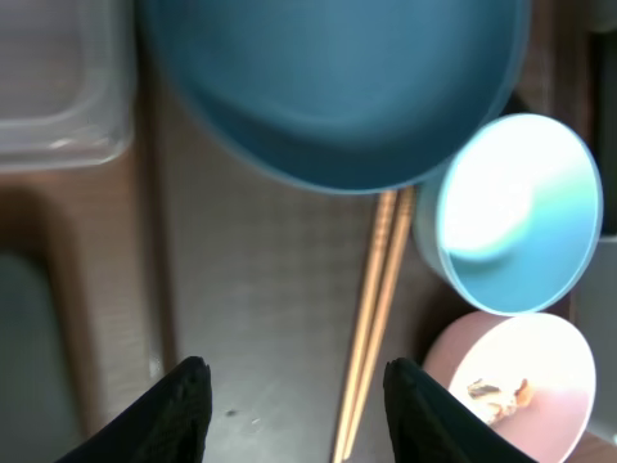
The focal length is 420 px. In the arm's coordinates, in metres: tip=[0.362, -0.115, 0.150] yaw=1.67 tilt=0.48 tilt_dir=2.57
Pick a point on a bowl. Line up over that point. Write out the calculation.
Bowl: at (528, 346)
Spot straight below the gripper: (211, 267)
Error right in the image ≈ 0.217 m
Error up in the image ≈ -0.063 m
Image right, in the arm's axes = (cos(yaw), sin(yaw)) = (cos(1.67), sin(1.67)) = (-0.099, 0.995)
Image up, in the arm's axes = (-sin(yaw), cos(yaw)) = (-0.995, -0.099)
Move = error right · image right + error up · image up = 0.217 · (-0.099, 0.995) + (-0.063) · (-0.995, -0.099) = (0.041, 0.222) m
Goal = tip + move = (0.362, -0.115) + (0.041, 0.222) = (0.403, 0.107) m
Length of the move = √(0.041² + 0.222²) = 0.226 m
Lined up before the move (within 0.02 m)? 0.226 ≥ 0.02, so no
